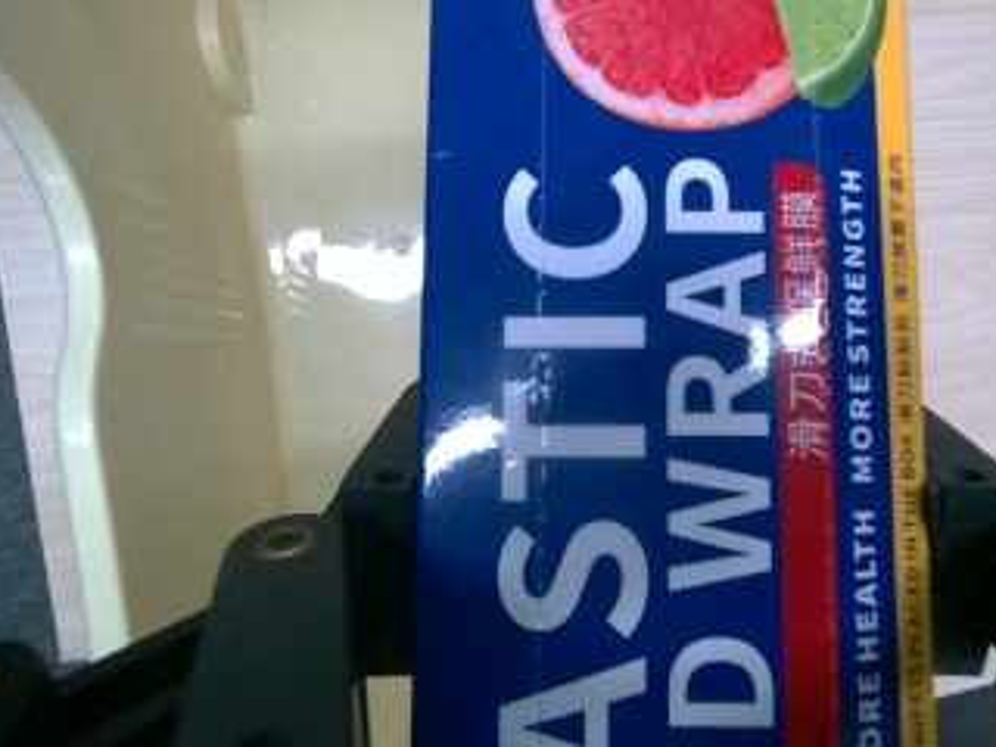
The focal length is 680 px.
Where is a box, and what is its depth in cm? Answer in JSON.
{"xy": [673, 540], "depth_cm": 7.1}
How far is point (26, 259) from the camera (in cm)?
30.4
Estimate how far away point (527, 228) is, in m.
0.073
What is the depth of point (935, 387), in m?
0.394
